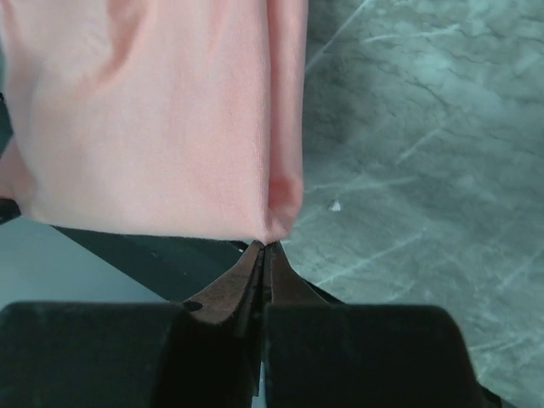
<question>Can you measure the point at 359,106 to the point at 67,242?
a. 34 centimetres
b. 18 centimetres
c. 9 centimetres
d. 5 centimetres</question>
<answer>a.</answer>
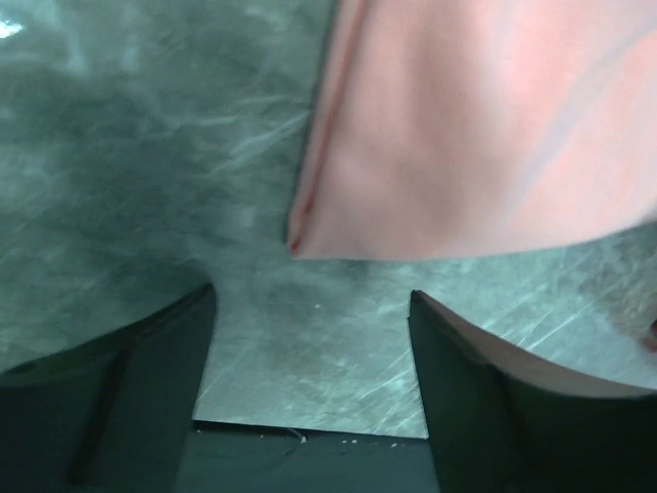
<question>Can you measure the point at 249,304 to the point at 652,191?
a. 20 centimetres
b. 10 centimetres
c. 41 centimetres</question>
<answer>a.</answer>
